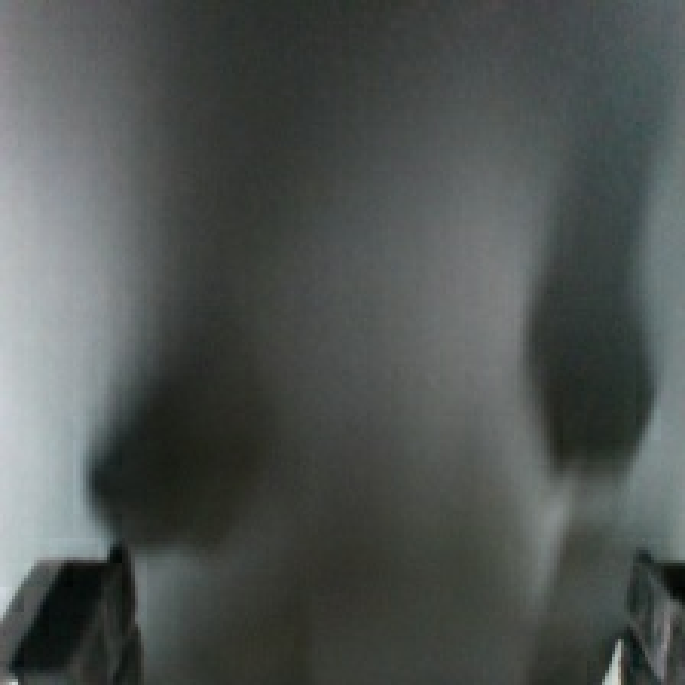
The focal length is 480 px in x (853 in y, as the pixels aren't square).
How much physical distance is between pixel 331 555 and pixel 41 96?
0.202ft

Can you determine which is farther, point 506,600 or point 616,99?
point 506,600

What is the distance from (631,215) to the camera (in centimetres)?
7.1

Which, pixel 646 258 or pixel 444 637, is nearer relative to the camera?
pixel 646 258

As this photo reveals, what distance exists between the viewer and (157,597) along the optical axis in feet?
0.301

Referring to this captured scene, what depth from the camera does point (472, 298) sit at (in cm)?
7.4

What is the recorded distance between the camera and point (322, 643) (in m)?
0.100

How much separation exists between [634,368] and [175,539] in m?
0.081

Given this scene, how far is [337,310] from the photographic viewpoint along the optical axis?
0.073 meters

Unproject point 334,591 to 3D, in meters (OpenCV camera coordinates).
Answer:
(-0.002, 0.028, 0.095)

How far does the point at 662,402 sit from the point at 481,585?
0.123ft

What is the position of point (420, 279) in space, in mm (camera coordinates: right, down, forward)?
(11, -5, 72)

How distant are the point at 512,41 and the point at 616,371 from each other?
39mm

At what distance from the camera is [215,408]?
0.078 metres

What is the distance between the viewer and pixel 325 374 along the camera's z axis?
0.077m

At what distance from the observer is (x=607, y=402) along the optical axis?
0.082m

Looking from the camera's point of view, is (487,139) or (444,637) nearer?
(487,139)

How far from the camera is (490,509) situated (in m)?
0.090

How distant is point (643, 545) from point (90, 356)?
0.335ft

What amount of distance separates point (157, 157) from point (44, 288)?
2.1 centimetres

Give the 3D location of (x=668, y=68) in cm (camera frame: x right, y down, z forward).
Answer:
(4.2, -2.0, 6.3)
